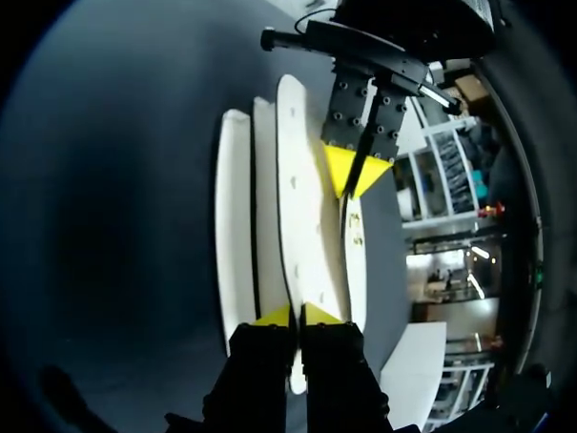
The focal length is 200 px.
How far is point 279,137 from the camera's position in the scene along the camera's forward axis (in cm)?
11.3

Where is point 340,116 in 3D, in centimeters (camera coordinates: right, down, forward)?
(3.3, -6.5, 11.6)

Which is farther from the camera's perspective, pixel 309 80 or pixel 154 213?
pixel 309 80

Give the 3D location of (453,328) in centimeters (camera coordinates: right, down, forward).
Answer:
(305.8, 203.6, 237.9)

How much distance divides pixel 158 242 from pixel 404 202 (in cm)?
253.7

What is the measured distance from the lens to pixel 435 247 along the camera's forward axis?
187.8 cm

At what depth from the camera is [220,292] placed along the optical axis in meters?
0.123

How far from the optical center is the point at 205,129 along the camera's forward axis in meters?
0.142

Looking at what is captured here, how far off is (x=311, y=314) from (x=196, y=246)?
3.30 inches

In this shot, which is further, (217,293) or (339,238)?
(339,238)

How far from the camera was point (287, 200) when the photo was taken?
112 mm

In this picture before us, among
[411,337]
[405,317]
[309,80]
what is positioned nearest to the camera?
[309,80]

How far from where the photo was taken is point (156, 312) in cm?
9.3

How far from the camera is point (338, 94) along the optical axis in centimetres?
11.1

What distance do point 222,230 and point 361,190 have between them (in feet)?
0.348

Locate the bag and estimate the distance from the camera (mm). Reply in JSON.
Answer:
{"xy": [299, 206], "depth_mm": 121}

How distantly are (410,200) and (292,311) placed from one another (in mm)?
2506

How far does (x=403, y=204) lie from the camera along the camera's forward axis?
85.13 inches
